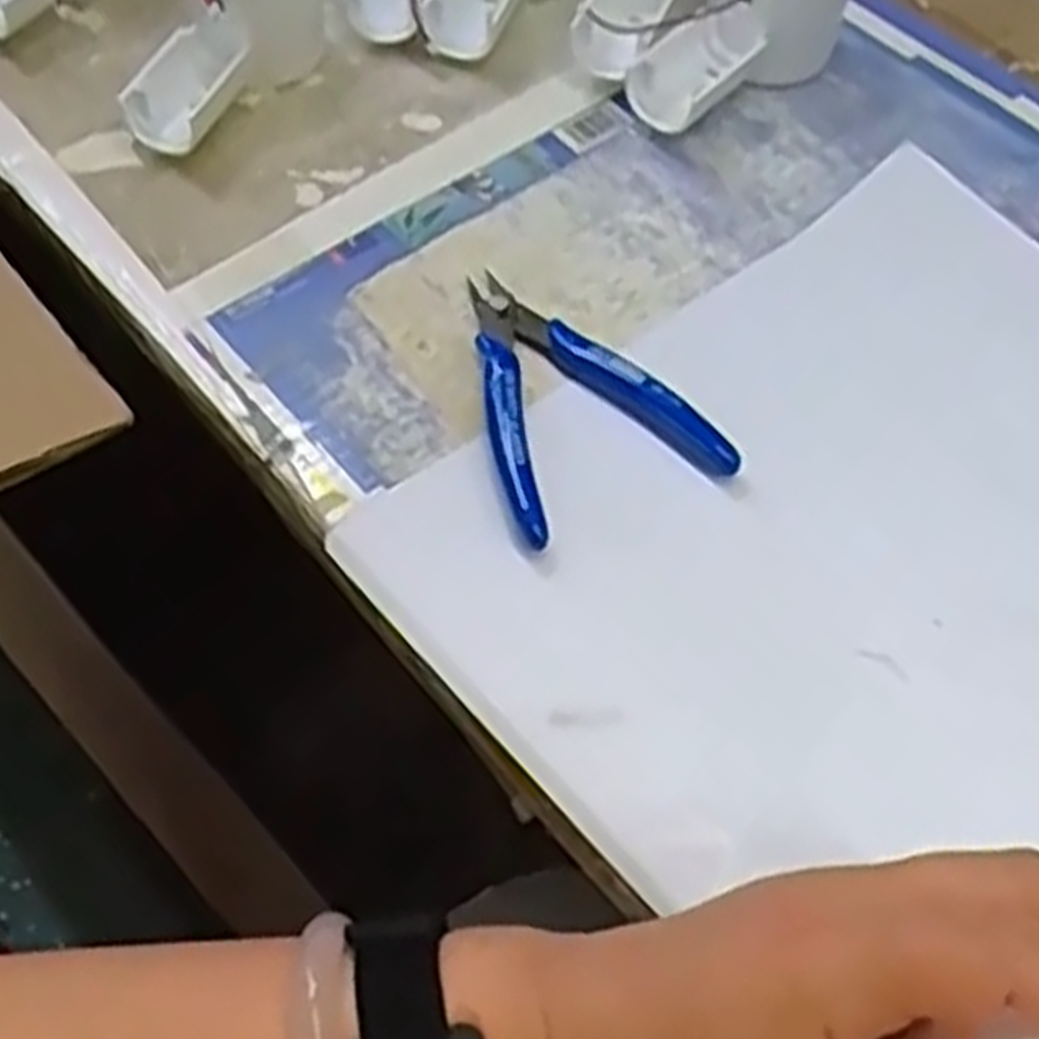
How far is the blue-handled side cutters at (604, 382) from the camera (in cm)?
45.6
